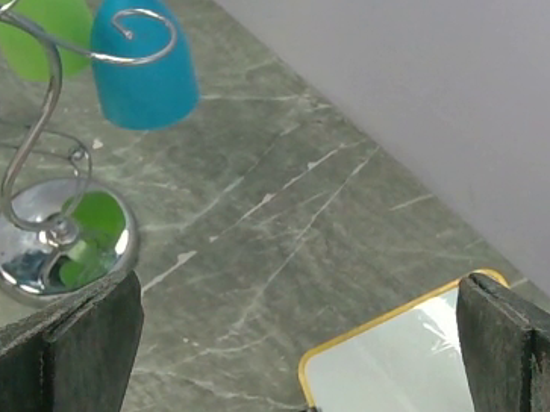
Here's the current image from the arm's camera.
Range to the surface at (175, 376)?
Its depth is about 0.577 m.
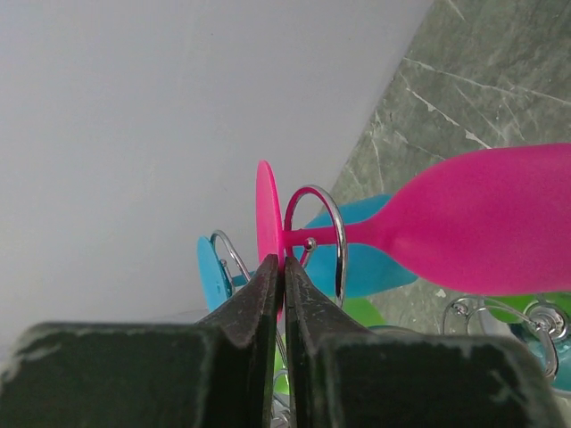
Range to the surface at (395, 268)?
Its depth is about 0.272 m.
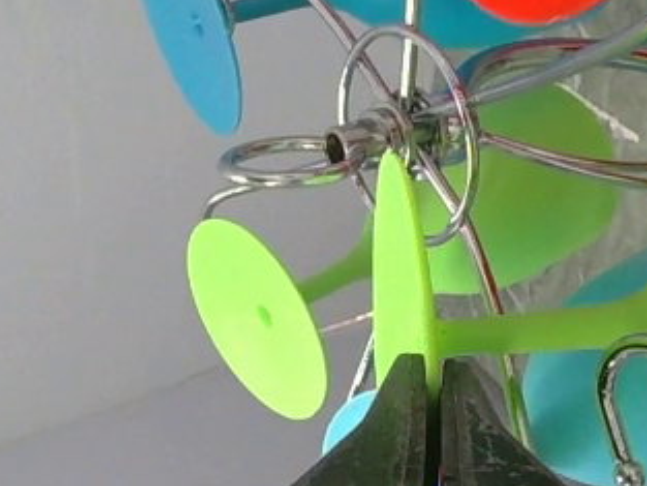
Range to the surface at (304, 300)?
Its depth is about 0.264 m.
